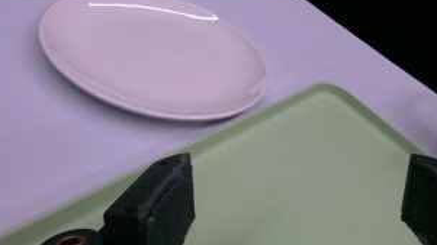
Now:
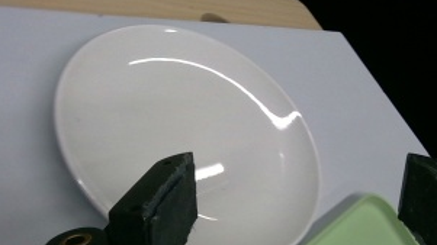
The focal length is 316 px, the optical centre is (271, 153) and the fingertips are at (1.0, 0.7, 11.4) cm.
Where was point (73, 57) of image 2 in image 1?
[45, 10]
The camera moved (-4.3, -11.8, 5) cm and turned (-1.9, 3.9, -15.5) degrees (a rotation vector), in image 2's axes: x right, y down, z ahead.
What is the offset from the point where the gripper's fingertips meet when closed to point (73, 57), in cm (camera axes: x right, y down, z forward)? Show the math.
Match in image 1: (45, 10)
Lens distortion: small
Corrected for the turn = (45, 10) rotated by (1.9, -3.9, 15.5) degrees = (58, -73)
Parallax in y = -73 - 57 = -130 px
Pixels from centre = -73 - 153 = -226 px
Depth = (focal length * move down - pixels from centre * move ahead) / parallax = (316 * (-11.8) - (-226) * 5) / (-130) = (-3728.8 - (-1130)) / (-130) = -2598.8 / (-130) = 20.0 cm
Right of the camera ≈ -12.7 cm
Down from the camera ≈ -6.2 cm
Offset = (right, down, depth) - fingertips = (-12.7, -6.2, 20.0) - (1.0, 0.7, 11.4) = (-13.7, -6.9, 8.6) cm
Between the fingers? no
